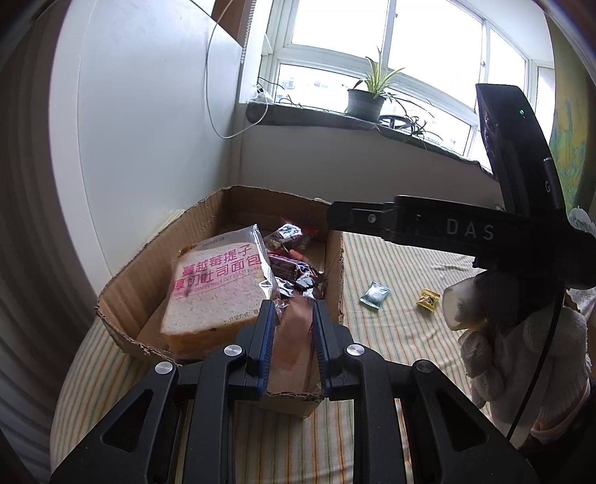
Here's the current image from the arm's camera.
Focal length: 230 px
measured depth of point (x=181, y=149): 0.328 meters
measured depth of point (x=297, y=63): 0.988 meters
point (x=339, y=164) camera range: 0.674 meters
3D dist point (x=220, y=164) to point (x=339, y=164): 0.356 meters
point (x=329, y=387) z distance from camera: 0.067 meters
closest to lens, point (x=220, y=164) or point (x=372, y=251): point (x=372, y=251)
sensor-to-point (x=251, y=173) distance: 0.690 meters
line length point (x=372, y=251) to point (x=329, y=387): 0.269 meters
